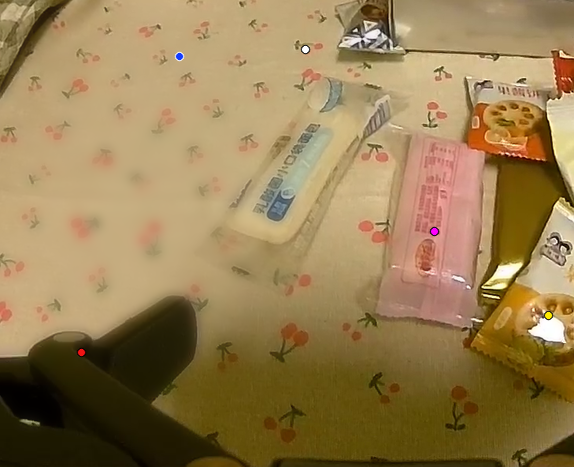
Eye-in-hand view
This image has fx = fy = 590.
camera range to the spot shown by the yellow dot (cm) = 20.9
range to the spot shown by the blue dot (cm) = 35.4
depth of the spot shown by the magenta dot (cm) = 23.3
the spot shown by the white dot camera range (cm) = 34.0
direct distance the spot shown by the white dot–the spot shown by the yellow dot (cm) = 21.4
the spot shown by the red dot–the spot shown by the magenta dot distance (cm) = 16.5
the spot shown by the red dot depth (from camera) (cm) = 10.0
